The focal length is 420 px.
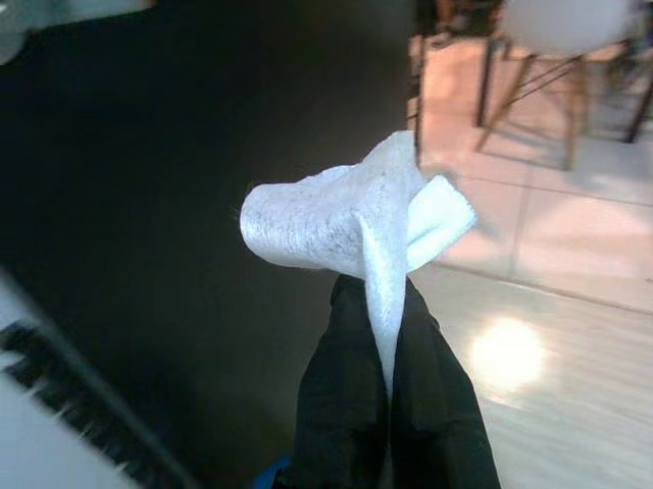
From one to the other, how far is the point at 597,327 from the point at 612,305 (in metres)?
0.09

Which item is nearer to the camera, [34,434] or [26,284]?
[26,284]

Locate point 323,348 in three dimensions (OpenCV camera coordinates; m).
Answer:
(-0.001, 0.019, 0.075)

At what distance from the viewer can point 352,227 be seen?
0.07 m

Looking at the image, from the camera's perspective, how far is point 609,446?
2.727ft

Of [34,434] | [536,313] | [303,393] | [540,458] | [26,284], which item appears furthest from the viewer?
[536,313]

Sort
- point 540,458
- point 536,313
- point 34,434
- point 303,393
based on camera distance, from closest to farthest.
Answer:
point 303,393
point 34,434
point 540,458
point 536,313

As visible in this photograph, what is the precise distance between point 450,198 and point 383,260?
0.090 ft

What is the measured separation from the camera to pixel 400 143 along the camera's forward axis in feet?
0.33

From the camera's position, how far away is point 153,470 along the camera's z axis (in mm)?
595

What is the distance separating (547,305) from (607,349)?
0.16 meters

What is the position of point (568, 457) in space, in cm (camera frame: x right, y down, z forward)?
(48.1, 43.3, 82.5)

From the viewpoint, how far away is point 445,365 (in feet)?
0.23

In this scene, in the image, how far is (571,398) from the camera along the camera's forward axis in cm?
88.9

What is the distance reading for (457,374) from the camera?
70 mm

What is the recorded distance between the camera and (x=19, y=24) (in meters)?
0.24

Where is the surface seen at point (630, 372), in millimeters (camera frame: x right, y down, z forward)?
(668, 289, 913)

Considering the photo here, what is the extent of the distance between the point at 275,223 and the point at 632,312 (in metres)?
1.20

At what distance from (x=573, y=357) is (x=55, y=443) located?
39.29 inches

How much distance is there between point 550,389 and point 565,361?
8.5cm

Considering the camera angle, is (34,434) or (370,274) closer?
(370,274)

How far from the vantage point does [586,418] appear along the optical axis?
863 millimetres
